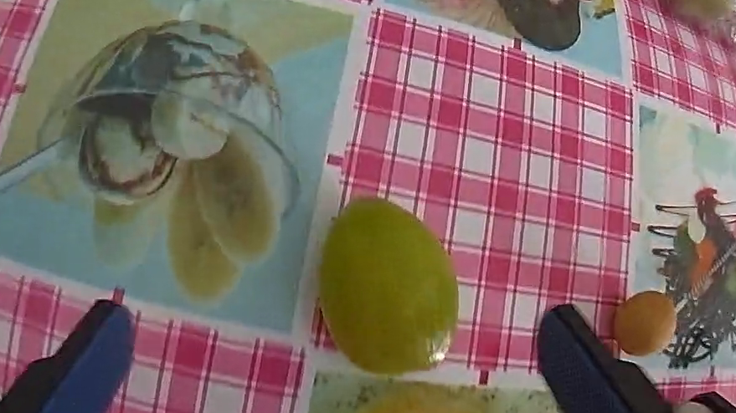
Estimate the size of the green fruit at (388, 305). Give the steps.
Physical size ≈ 4.8 cm
Endpoints: (388, 201), (388, 374)
Size in pixels = 374 − 201 = 173 px
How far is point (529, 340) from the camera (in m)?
0.162
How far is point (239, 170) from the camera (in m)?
0.163
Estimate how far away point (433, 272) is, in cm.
13.2
